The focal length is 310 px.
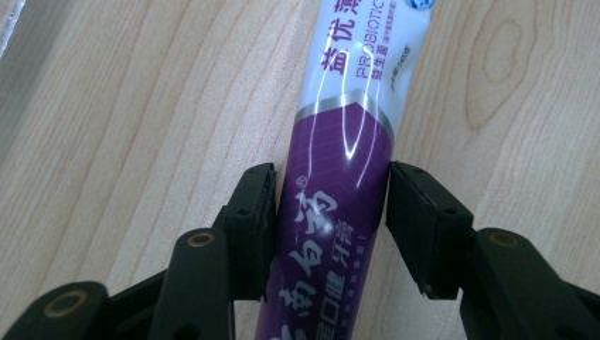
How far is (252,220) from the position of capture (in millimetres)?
69

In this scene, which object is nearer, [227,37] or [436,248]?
[436,248]

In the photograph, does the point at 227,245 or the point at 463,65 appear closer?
the point at 227,245

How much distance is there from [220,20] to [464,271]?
11.4cm

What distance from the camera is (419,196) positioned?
74 mm

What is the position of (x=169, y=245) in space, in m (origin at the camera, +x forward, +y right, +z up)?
(0.113, -0.048, -0.028)

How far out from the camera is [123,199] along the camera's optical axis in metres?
0.11

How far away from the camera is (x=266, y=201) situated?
8.2 centimetres

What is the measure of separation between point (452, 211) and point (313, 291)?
1.50 inches

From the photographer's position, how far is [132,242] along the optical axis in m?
0.11

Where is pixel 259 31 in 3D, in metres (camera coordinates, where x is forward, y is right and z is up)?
(0.115, -0.015, 0.052)

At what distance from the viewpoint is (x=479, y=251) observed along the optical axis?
0.206 feet

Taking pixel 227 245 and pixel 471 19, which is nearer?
pixel 227 245

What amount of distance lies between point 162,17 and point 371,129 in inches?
3.60

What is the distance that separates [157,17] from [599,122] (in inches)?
6.76

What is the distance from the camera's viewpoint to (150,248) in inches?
4.43

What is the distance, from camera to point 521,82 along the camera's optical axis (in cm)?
11.5

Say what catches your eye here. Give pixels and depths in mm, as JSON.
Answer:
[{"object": "tube", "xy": [343, 128], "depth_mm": 81}]
